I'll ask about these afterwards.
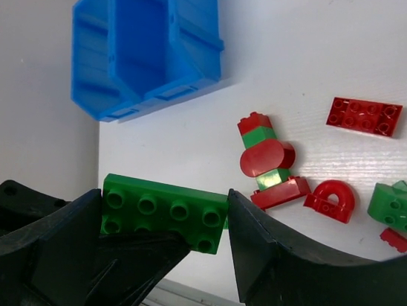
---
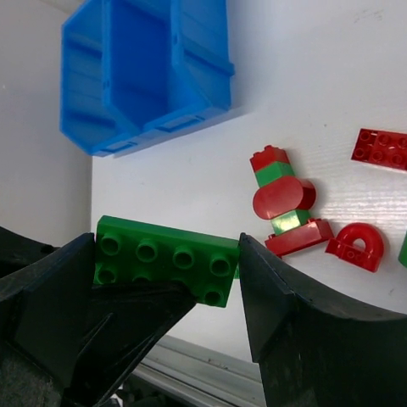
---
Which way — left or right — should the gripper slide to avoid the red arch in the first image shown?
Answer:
left
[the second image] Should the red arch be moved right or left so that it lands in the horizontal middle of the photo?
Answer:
left
